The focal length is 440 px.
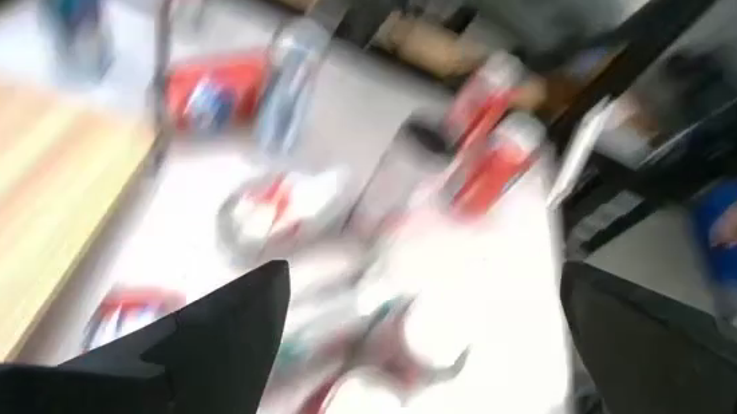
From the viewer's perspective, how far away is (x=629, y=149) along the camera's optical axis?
30.11 inches

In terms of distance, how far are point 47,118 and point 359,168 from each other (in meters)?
0.31

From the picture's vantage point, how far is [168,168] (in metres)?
0.44

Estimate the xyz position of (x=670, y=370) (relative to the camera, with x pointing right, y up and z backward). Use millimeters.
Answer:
(50, -27, -70)

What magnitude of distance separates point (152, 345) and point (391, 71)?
0.65 metres

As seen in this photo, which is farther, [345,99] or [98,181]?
[345,99]

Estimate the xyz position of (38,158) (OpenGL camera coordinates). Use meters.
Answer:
(-0.262, 0.038, -0.350)

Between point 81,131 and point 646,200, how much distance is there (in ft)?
2.72

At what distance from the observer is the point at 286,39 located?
1.328 ft

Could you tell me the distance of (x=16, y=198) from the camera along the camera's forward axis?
1.074ft

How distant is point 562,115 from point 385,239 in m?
0.41

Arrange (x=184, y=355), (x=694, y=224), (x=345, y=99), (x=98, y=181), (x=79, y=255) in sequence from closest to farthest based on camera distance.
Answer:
1. (x=184, y=355)
2. (x=79, y=255)
3. (x=98, y=181)
4. (x=345, y=99)
5. (x=694, y=224)

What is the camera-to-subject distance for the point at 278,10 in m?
0.65

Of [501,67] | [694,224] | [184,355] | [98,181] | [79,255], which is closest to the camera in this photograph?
[184,355]

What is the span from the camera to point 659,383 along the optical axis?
2.84 inches

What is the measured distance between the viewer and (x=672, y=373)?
0.07 meters

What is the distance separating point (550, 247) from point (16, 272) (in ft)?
1.83

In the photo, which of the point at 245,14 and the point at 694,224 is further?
the point at 694,224

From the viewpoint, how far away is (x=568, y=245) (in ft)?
1.95

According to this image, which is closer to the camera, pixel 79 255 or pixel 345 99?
pixel 79 255

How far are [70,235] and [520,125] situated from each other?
43.5 centimetres

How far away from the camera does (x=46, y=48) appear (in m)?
0.46

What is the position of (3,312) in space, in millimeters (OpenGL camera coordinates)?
(-236, -69, -287)
